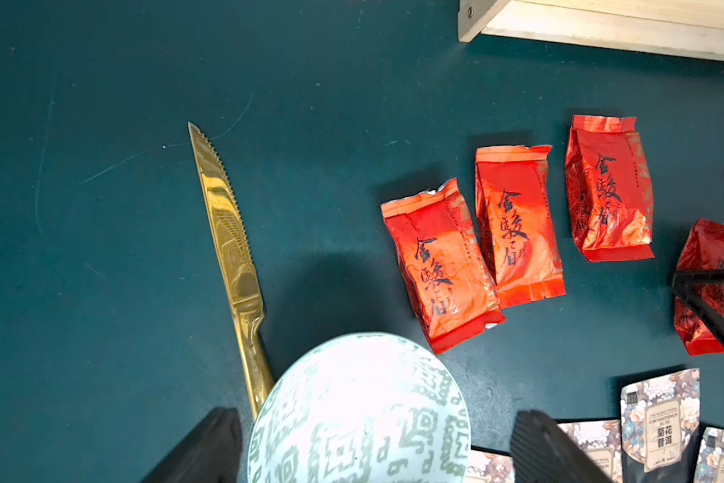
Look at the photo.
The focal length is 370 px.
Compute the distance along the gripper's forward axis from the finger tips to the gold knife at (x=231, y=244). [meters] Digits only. 0.138
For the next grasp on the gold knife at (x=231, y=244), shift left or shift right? left
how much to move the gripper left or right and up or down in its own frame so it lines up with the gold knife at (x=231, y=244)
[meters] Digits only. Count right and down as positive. [-0.090, 0.029]
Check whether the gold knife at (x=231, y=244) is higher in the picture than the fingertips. yes
